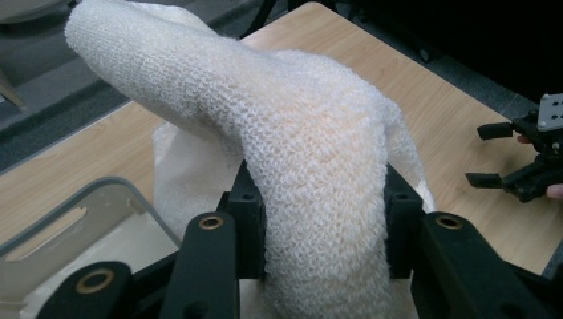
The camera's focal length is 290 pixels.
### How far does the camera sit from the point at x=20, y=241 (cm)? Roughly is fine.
29 centimetres

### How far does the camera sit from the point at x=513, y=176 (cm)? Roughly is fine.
36 centimetres

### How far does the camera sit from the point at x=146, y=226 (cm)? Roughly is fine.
38 centimetres

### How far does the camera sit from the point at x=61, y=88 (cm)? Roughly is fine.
130 centimetres

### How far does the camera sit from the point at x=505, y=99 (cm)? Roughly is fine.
124 centimetres

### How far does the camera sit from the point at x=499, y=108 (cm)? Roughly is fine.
122 centimetres

